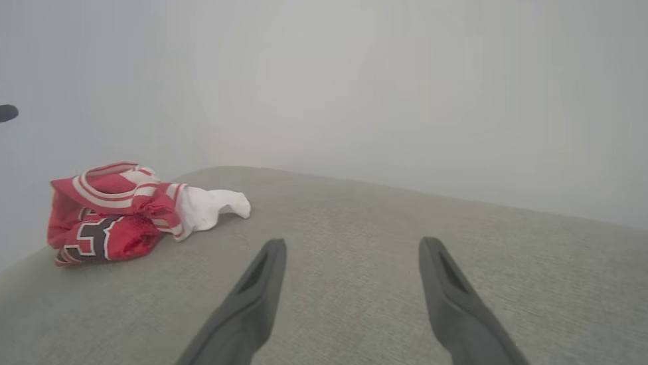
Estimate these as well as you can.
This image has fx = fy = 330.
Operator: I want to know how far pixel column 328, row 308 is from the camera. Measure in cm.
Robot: It's about 23 cm away.
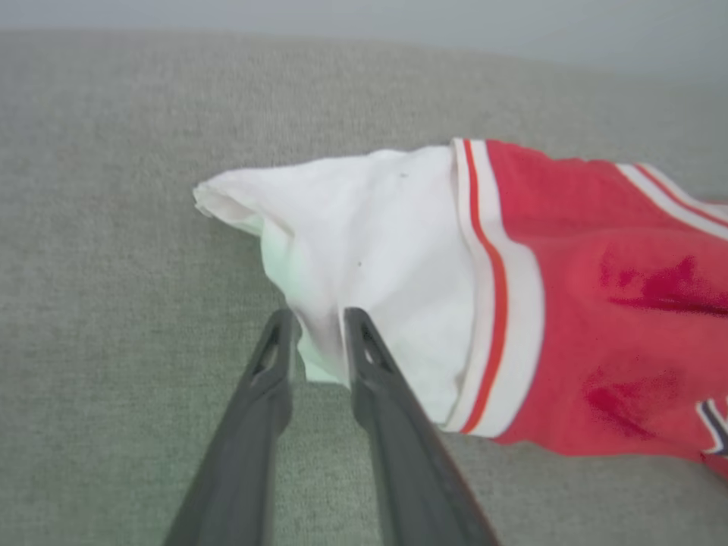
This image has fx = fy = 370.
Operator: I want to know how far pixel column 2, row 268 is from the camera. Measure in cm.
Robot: It's about 14 cm away.
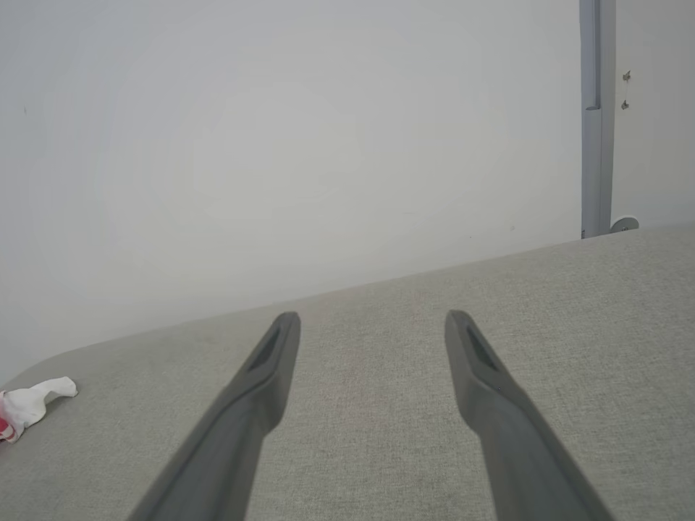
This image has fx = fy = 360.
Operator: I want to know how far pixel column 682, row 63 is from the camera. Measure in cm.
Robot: It's about 46 cm away.
